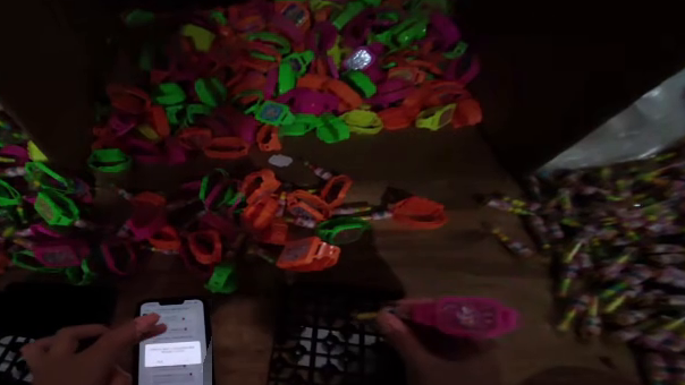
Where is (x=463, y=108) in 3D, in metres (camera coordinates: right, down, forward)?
(0.145, -0.139, 0.621)

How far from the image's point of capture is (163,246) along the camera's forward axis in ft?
1.179

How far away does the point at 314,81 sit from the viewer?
57.4cm

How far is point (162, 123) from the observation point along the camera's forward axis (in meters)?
0.475

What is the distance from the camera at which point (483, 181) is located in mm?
563

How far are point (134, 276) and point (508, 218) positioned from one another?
1.453ft

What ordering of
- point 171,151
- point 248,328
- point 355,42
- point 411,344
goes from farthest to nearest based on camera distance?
1. point 355,42
2. point 171,151
3. point 248,328
4. point 411,344

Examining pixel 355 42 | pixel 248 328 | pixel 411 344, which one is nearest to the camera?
pixel 411 344

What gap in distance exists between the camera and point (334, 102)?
556 millimetres

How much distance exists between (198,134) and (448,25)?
39.1 centimetres

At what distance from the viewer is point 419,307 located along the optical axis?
0.271 meters

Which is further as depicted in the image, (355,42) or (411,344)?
(355,42)

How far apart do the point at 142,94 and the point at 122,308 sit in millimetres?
369

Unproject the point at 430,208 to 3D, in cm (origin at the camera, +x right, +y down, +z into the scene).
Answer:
(9.2, 2.8, 46.6)

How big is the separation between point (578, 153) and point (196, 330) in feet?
1.610

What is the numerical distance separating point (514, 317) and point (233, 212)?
10.92 inches

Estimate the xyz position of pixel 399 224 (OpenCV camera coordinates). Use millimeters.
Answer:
(61, 50, 458)

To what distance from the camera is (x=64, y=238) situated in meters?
0.315

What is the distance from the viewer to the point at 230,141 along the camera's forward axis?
500mm

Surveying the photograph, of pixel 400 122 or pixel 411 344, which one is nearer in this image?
pixel 411 344

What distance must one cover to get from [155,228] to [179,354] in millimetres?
177

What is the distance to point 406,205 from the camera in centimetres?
48.2

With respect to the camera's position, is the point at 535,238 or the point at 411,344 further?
the point at 535,238
